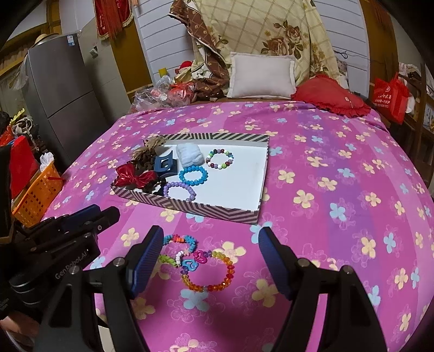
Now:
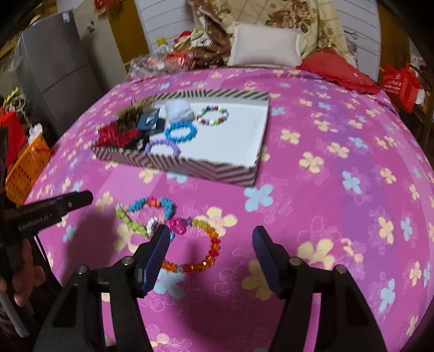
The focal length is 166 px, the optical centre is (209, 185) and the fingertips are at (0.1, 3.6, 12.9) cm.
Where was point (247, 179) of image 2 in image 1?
[252, 219]
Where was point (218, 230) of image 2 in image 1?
[232, 259]
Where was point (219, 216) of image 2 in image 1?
[232, 248]
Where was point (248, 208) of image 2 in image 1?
[254, 241]
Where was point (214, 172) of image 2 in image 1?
[227, 214]
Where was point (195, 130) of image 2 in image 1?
[206, 174]
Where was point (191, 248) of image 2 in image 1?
[213, 273]
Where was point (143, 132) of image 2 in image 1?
[159, 174]
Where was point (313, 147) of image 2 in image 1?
[306, 184]
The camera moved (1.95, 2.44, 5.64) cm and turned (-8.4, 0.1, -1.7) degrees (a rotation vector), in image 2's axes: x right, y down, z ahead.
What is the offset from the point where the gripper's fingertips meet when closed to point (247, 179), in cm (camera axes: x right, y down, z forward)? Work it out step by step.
Match in image 1: (252, 219)
Lens distortion: too large to triangulate
Depth ~ 18.7 cm
Right of the camera = (x - centre x) * depth / focal length = (247 - 209) * 18.7 / 166 = 4.3 cm
Down from the camera = (y - centre y) * depth / focal length = (179 - 185) * 18.7 / 166 = -0.7 cm
From the fingertips = (right, down, depth) - fingertips = (4.3, -0.7, 18.7) - (0.1, 3.6, 12.9) = (4.2, -4.3, 5.8) cm
Between the fingers? no
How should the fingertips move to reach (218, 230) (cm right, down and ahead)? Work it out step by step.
Match in image 1: (232, 259)
Lens distortion: too large to triangulate
Depth ~ 17.3 cm
Right of the camera = (x - centre x) * depth / focal length = (218 - 209) * 17.3 / 166 = 0.9 cm
Down from the camera = (y - centre y) * depth / focal length = (230 - 185) * 17.3 / 166 = 4.7 cm
From the fingertips = (right, down, depth) - fingertips = (0.9, 4.7, 17.3) - (0.1, 3.6, 12.9) = (0.8, 1.1, 4.4) cm
Between the fingers? no
